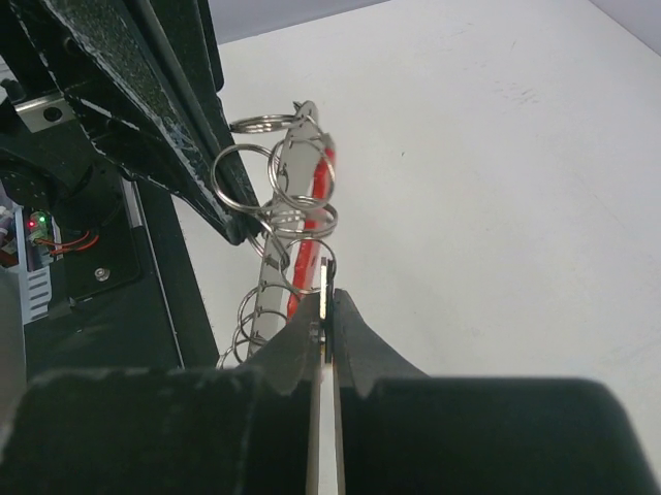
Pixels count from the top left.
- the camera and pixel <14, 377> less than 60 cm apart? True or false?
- True
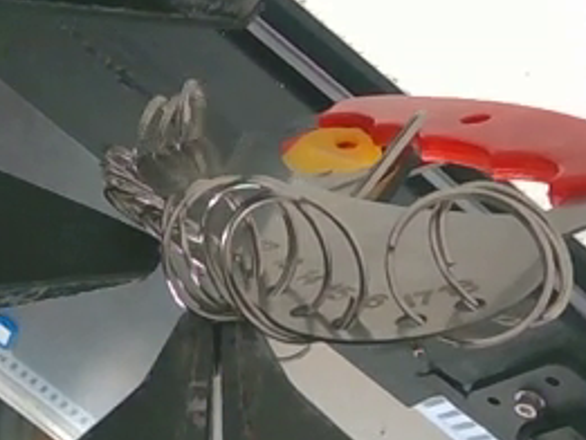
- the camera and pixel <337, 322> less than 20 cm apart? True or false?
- True
